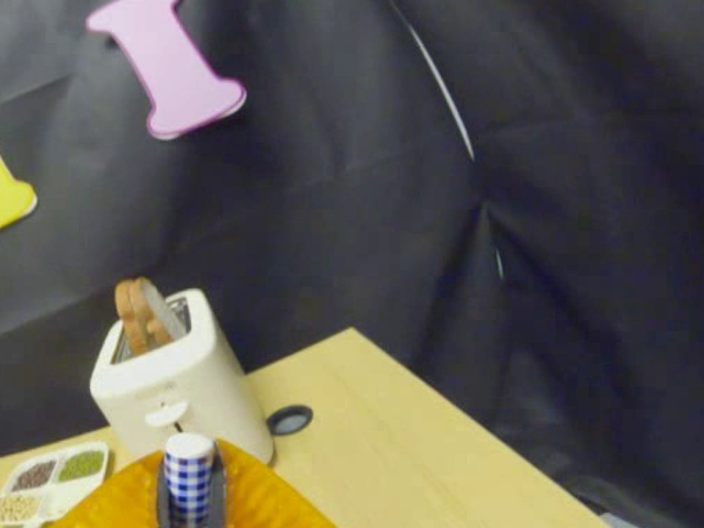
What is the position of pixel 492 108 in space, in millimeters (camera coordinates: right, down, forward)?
(257, -285, 679)

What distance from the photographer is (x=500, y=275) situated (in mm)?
891

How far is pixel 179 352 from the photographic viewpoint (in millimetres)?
320

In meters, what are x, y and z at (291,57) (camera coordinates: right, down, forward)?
(-0.072, -0.393, 0.671)

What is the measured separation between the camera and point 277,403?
1.671ft

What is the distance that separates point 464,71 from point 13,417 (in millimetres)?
1018

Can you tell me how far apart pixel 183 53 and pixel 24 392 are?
0.696 m

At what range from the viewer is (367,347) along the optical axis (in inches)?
22.99

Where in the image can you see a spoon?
[189,476]

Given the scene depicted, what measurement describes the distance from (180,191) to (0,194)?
288 millimetres

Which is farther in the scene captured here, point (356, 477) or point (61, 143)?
point (61, 143)

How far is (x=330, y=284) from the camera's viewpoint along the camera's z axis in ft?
2.480

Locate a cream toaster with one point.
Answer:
(179,390)

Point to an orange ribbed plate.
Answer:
[261,521]

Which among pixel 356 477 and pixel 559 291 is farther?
pixel 559 291

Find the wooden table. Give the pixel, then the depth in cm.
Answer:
[442,488], 30.8 cm

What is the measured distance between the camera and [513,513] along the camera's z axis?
0.843ft

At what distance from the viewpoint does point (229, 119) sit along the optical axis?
0.648 metres

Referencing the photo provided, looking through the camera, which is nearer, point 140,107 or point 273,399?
point 273,399

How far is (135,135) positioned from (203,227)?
197 millimetres

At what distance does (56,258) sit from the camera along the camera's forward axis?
56.0 cm
